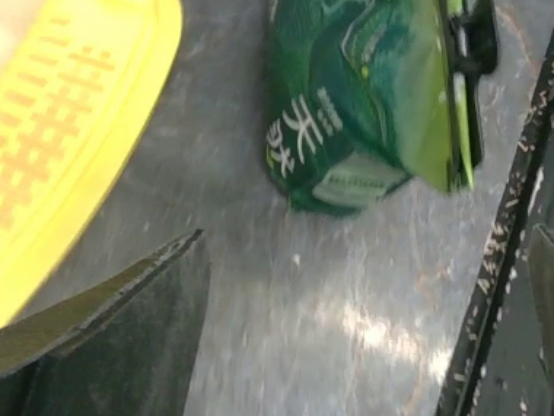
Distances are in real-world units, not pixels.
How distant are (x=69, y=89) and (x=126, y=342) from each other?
0.256 m

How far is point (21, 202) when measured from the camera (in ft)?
1.021

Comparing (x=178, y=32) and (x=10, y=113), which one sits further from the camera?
(x=178, y=32)

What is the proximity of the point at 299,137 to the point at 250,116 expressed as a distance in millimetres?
74

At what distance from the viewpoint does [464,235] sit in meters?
0.451

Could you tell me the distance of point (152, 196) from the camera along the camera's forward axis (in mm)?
418

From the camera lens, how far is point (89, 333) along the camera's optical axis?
0.093 metres

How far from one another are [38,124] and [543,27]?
16.56 inches

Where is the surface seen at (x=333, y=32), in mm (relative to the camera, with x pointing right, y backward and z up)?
(32, -347, 98)

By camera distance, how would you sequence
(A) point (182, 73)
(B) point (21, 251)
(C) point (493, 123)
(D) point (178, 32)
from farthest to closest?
1. (C) point (493, 123)
2. (A) point (182, 73)
3. (D) point (178, 32)
4. (B) point (21, 251)

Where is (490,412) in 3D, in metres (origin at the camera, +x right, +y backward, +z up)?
(0.144, -0.416, -0.138)

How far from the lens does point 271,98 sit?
412 mm

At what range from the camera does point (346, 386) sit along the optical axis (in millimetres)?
405

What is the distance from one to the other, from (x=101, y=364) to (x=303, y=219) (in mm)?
340

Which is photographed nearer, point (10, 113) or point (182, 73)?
point (10, 113)

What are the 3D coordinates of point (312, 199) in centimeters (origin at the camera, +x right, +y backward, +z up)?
(2.4, -40.7, 0.6)

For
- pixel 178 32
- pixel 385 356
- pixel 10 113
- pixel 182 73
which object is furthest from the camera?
pixel 182 73

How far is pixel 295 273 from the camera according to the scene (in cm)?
42.0

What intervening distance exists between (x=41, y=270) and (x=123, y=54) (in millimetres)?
116

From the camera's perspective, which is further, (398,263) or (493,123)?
(493,123)

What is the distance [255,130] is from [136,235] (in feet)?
0.348

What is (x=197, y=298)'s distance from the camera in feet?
0.473

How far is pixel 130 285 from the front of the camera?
114 millimetres
